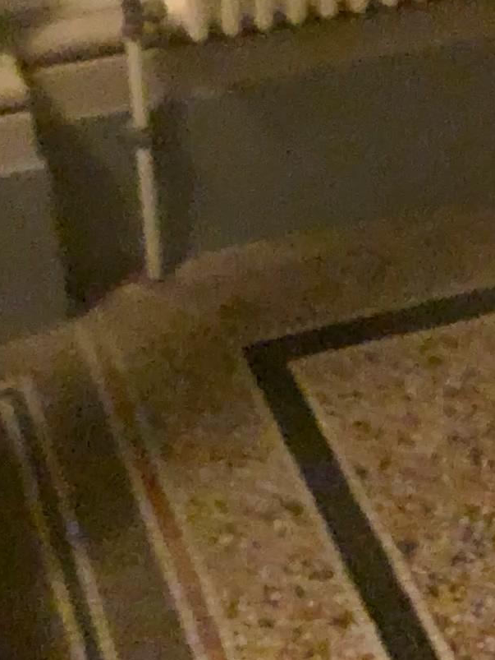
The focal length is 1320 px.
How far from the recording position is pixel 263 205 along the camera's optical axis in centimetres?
206

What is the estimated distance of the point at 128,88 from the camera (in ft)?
6.08

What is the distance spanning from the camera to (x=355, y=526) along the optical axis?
1688mm

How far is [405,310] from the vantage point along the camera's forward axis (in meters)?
1.99

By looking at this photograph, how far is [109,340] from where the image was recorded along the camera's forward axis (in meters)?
1.95

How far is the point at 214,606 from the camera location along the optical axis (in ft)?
5.24

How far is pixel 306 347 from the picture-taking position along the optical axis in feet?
6.34

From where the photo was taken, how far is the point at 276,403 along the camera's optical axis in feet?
6.08

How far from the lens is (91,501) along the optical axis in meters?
1.73

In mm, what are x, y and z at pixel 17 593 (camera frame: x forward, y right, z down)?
(1615, -276, 317)

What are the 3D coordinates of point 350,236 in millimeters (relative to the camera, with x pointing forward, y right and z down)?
(2117, 165, -150)
